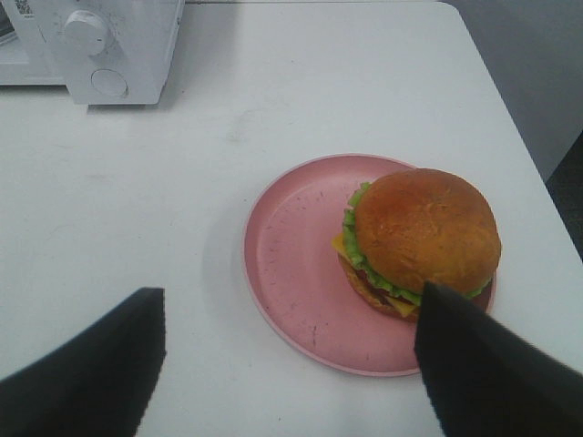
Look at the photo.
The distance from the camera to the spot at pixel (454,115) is 53.2 centimetres.
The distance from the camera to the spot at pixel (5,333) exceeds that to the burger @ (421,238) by 5.4 centimetres.
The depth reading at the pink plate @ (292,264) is 39.6 centimetres.
